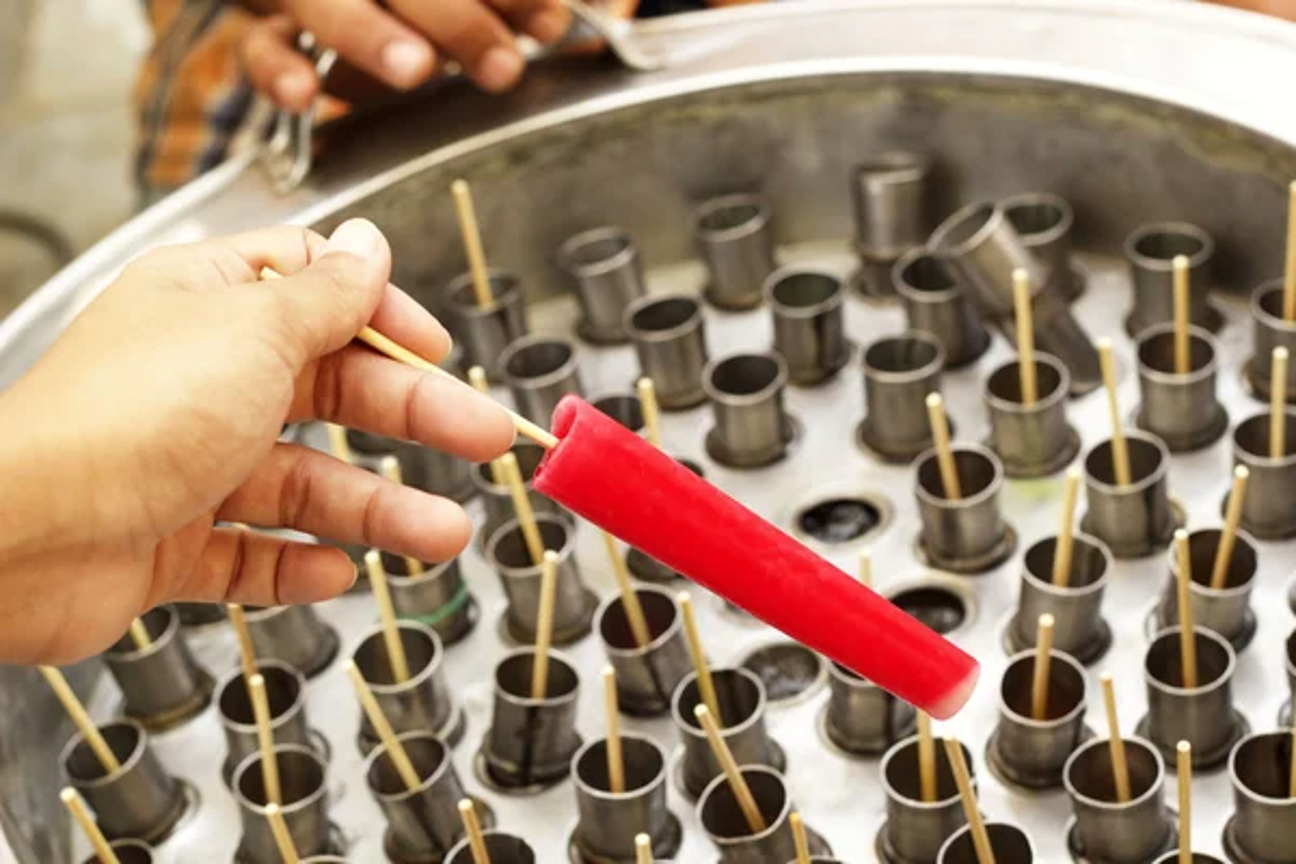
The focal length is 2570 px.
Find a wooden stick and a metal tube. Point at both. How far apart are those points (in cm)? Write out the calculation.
Wooden stick: pixel (1186, 612), depth ≈ 77.9 cm
Metal tube: pixel (603, 281), depth ≈ 97.9 cm
Difference in the image plane ≈ 21.2 cm
Depth difference = 97.9 - 77.9 = 20.0 cm
Distance = √(difference in the image plane² + depth difference²) = √(21.2² + 20.0²) = 29.1 cm
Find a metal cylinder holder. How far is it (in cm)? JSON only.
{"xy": [888, 214], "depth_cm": 98.1}
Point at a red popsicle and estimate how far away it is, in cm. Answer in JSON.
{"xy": [744, 560], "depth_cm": 67.5}
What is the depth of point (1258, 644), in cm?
82.3
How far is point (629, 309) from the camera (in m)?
0.981
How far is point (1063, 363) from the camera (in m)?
0.928
